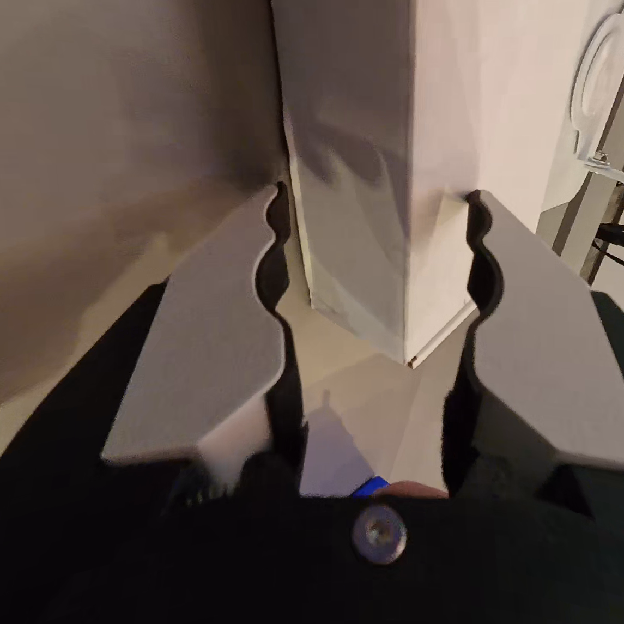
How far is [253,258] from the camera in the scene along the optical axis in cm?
10.1

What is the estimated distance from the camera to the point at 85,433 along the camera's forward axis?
7.4 cm

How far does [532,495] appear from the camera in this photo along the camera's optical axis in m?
0.069

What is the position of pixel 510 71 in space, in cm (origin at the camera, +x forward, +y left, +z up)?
(11.6, -6.1, 7.4)

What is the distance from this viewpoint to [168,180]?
0.421 ft

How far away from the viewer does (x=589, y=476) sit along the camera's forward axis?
0.059 m

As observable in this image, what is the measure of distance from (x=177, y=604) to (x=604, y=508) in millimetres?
50

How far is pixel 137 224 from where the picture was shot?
0.427 feet

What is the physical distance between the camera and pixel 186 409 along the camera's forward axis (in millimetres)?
75

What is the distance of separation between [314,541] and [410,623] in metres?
0.012

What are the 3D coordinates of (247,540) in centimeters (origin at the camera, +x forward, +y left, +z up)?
(5.6, 0.6, -2.4)

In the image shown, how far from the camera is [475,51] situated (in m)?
0.101

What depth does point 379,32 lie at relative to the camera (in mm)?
91

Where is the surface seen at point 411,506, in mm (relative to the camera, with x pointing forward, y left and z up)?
(56, -13, -22)
